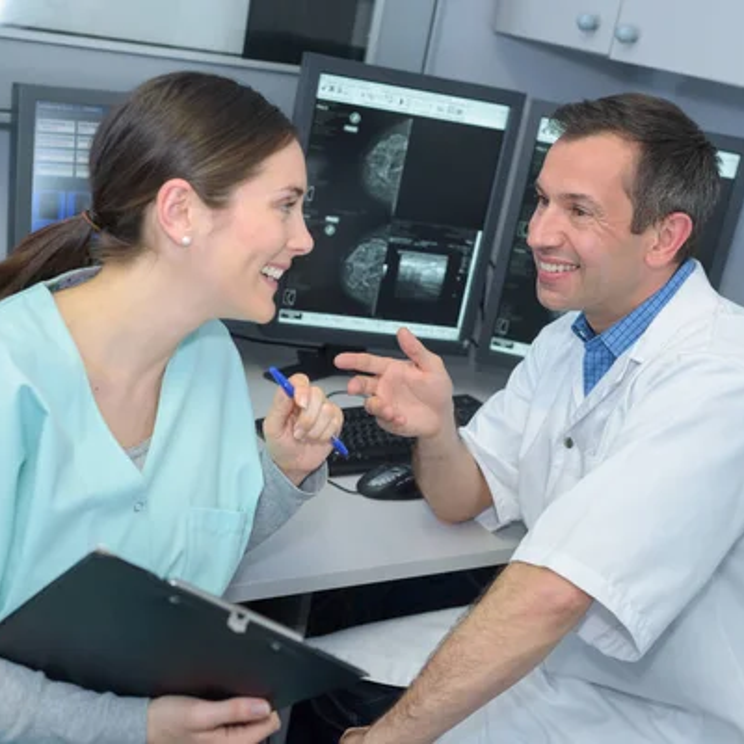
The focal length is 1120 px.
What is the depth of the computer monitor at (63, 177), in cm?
170.2
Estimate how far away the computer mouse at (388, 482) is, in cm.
164.6
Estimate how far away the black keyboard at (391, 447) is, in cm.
173.7
